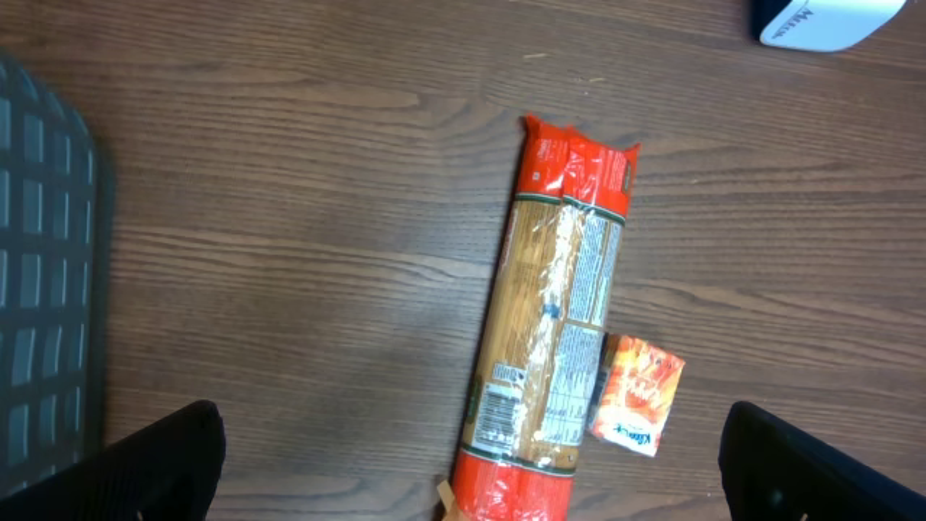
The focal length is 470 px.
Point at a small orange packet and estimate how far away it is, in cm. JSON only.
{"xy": [641, 369], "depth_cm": 33.3}
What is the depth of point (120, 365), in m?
0.319
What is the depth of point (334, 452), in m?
0.331
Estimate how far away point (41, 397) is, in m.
0.242
